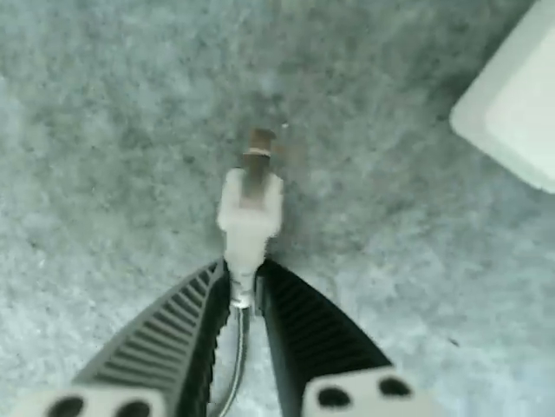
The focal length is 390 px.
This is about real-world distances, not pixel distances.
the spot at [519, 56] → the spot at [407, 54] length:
27 mm
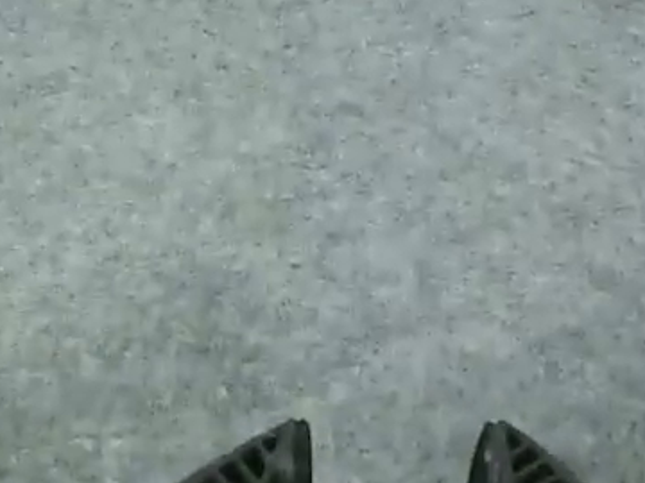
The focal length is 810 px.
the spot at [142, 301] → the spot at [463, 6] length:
202 mm
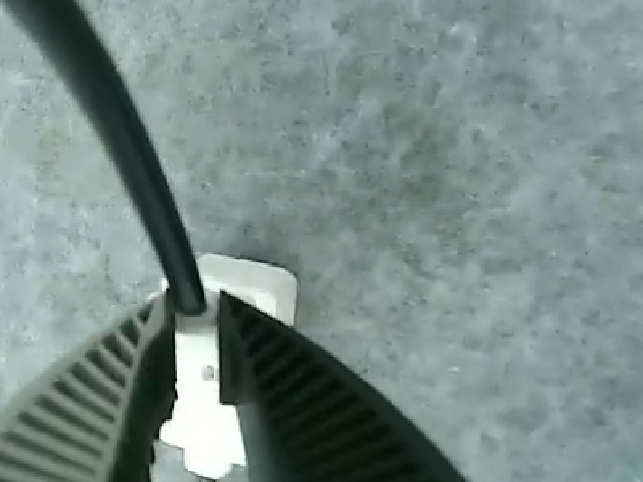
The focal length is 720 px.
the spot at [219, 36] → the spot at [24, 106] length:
64 mm
